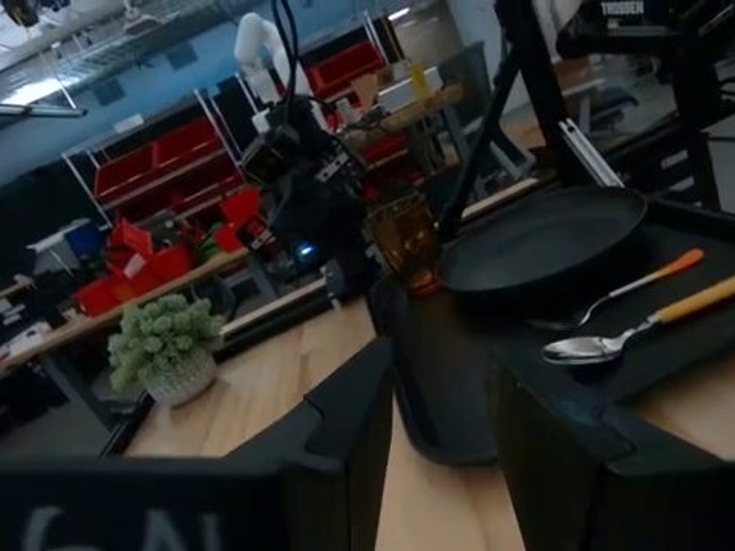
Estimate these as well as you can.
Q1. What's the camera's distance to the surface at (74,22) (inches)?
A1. 164.7 inches or so.

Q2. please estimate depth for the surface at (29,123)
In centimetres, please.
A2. About 445.4 centimetres from the camera.

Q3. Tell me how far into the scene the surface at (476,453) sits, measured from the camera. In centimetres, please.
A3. Approximately 33.4 centimetres.

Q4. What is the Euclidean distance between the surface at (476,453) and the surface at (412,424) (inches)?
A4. Straight line: 3.0 inches.

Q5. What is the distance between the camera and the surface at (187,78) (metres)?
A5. Depth: 4.447 metres.

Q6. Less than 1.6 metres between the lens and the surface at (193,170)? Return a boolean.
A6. False

